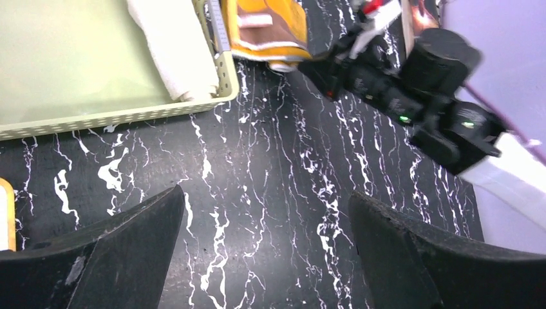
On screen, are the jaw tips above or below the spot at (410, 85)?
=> below
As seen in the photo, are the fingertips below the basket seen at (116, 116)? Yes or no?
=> yes
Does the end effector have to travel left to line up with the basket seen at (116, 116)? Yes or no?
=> yes
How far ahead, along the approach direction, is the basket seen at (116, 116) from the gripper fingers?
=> approx. 0.141 meters
